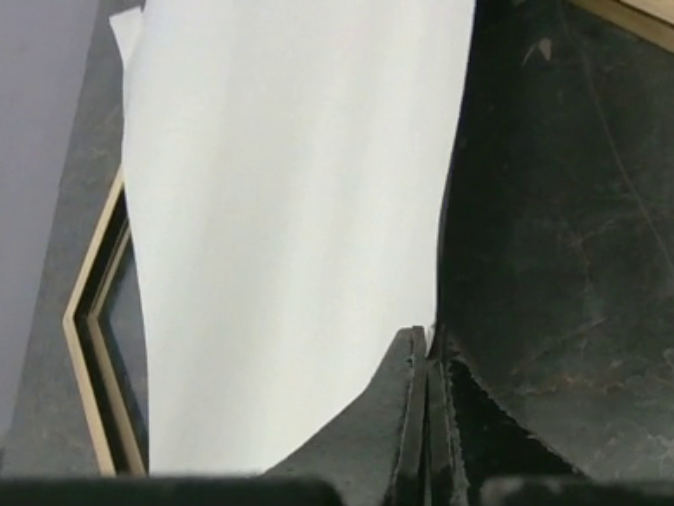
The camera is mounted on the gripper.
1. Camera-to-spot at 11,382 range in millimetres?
I'd say 733 millimetres.
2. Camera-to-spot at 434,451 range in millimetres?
I'd say 87 millimetres.
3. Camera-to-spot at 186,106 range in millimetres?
I'd say 419 millimetres.
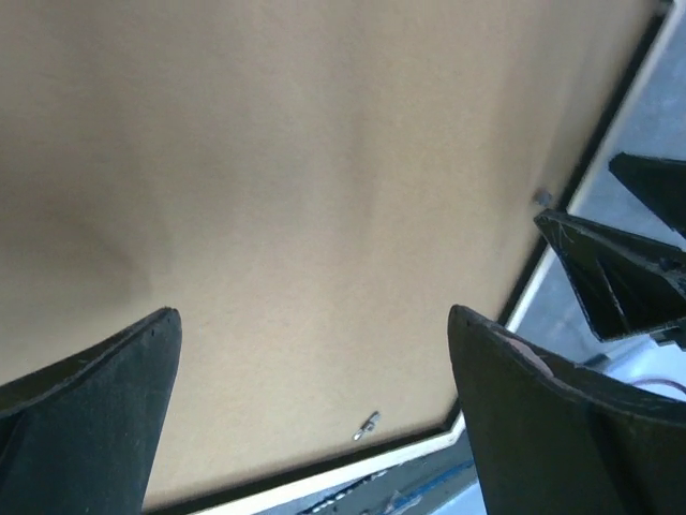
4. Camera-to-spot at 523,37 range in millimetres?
I'd say 222 millimetres.
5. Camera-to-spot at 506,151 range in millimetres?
I'd say 252 millimetres.
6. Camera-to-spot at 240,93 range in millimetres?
I'd say 147 millimetres.
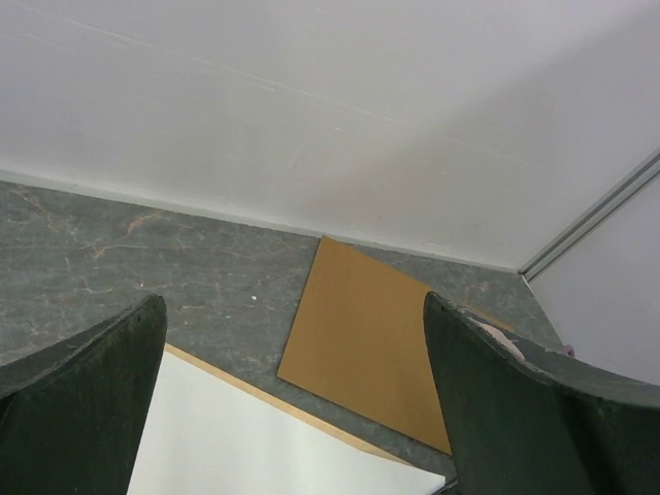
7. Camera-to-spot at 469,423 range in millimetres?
I'd say 112 millimetres.
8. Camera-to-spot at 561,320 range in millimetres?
I'd say 959 millimetres.
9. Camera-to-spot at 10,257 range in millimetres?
I'd say 520 millimetres.
